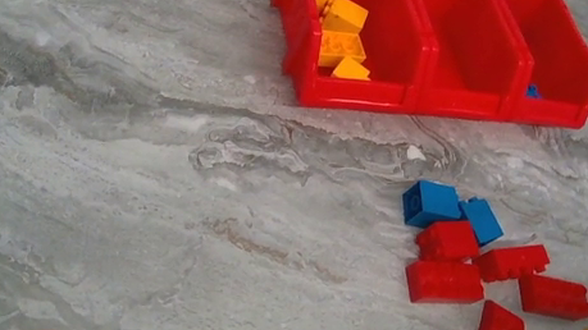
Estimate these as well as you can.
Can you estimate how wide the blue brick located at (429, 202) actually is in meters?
Around 0.050 m across.
